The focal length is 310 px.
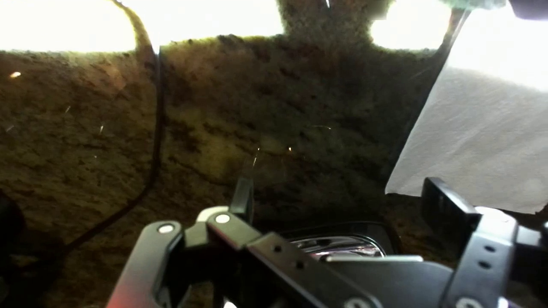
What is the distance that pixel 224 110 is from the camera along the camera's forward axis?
0.770 feet

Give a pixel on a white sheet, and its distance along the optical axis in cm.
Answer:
(483, 137), 24.8 cm

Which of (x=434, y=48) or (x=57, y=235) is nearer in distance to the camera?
(x=434, y=48)

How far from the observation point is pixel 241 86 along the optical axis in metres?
0.224

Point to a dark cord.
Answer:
(158, 128)

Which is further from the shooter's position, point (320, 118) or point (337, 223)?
point (337, 223)

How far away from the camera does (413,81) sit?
22.3cm

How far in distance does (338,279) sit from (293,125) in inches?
6.85

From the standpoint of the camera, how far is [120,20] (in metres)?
0.199

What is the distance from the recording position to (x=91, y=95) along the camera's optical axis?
0.227 m

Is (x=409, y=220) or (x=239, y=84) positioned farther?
(x=409, y=220)

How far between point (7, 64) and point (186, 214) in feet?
0.572

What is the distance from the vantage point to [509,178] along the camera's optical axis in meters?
0.273

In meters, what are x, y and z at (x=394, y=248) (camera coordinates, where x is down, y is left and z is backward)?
(0.080, -0.102, -0.269)

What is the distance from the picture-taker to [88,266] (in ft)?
1.112

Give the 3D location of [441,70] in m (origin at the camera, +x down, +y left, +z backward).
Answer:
(-0.059, -0.115, -0.218)

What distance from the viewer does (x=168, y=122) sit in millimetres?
240

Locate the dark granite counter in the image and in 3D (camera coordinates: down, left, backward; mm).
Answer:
(265, 111), at (-32, 8, -235)

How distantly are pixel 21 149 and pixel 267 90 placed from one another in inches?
8.07

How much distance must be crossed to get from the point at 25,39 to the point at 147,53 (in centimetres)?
7.8
